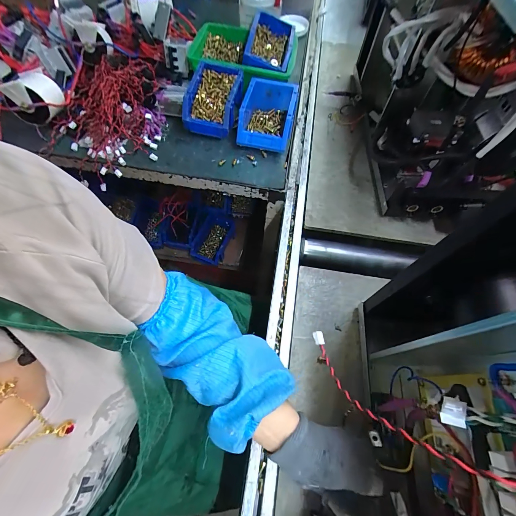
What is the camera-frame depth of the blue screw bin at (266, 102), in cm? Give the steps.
Edges: (272, 80), (259, 149)
Real span across the view ≈ 15.8 cm
Apparent span = √((272 − 259)² + (149 − 80)²) = 70 px
Focal length ≈ 270 px
Distance = focal length × real span / apparent span = 270 × 15.8 / 70 = 60.9 cm
